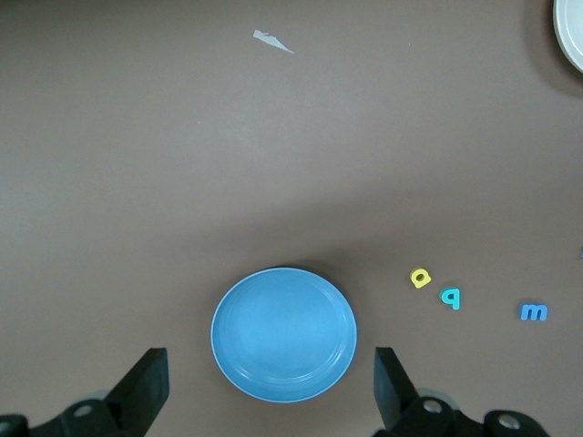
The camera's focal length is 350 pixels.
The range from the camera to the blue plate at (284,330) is 495 mm.
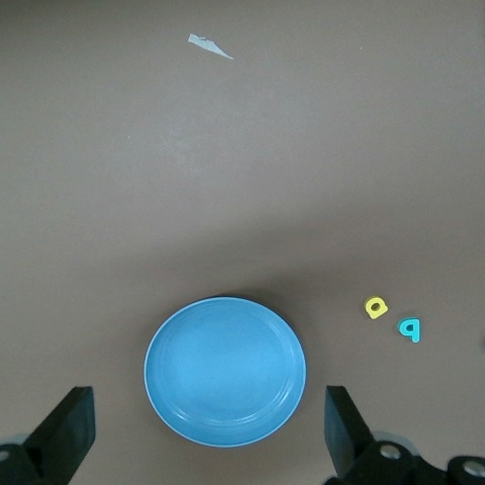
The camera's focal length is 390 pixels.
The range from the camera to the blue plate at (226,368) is 495 mm.
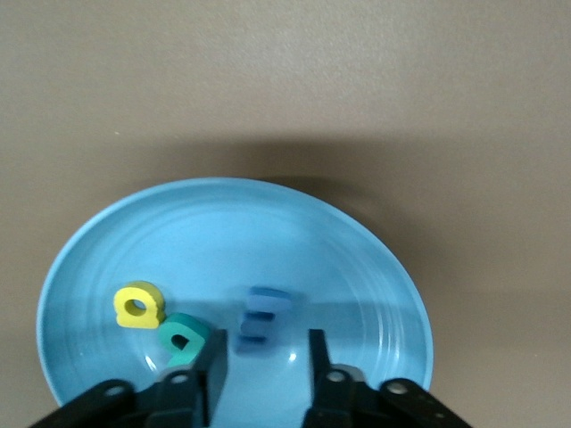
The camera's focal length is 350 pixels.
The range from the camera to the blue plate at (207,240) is 173 mm.
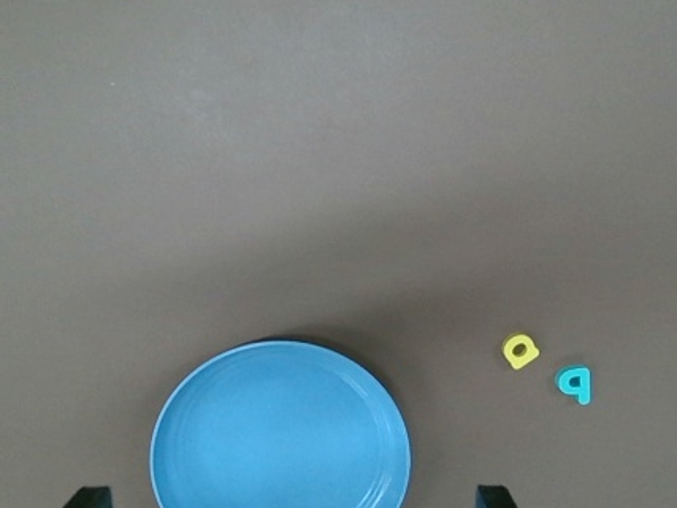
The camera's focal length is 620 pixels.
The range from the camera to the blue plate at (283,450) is 484 mm.
